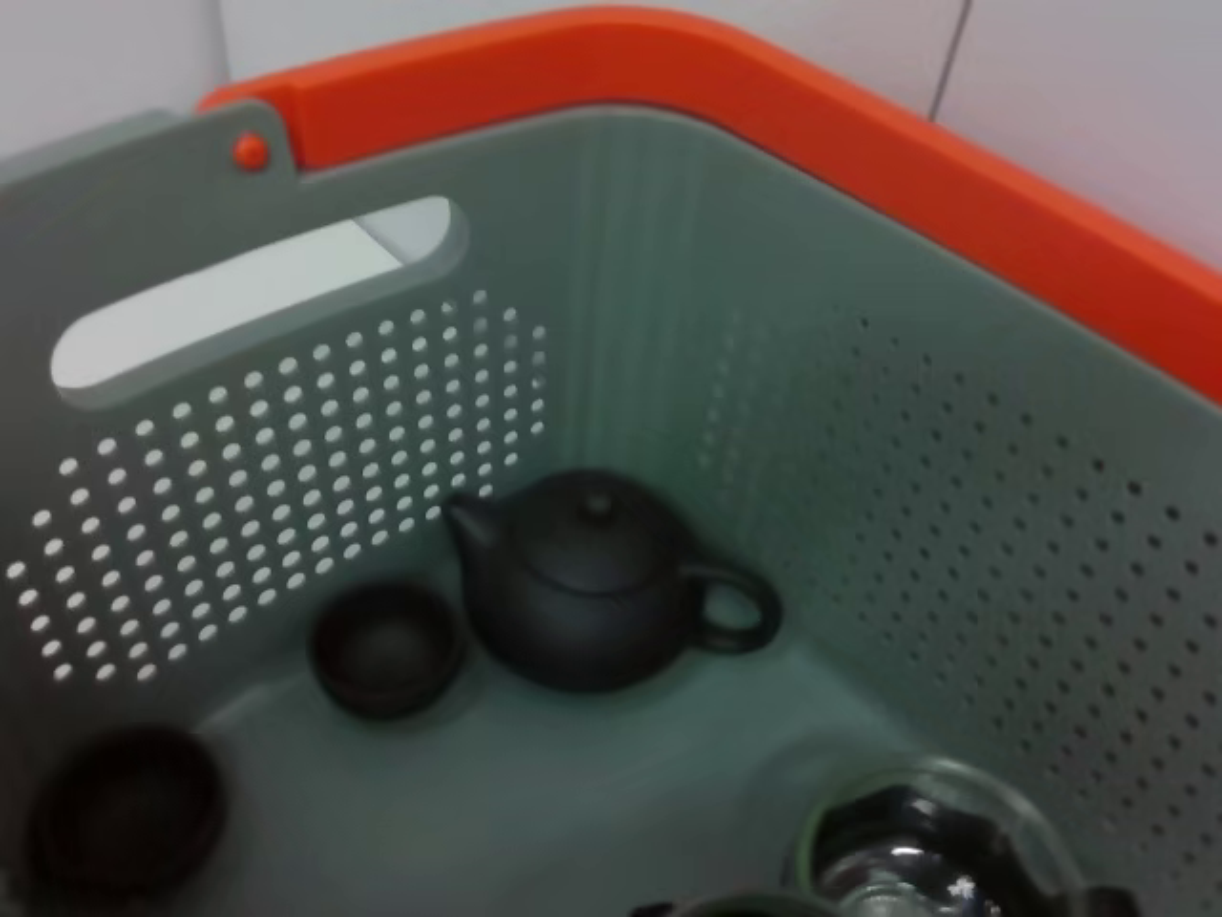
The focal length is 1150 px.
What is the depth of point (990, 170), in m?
0.28
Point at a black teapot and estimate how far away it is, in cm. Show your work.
Position in the image: (587, 577)
Edge pixels: (592, 471), (639, 678)
Size in pixels = √((639 - 592)² + (678 - 471)²) = 212 px
True size ≈ 7.2 cm
Depth = focal length · true size / size in pixels = 1150 · 7.2 / 212 = 39.1 cm
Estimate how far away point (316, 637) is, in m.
0.37
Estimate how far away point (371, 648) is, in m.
0.38
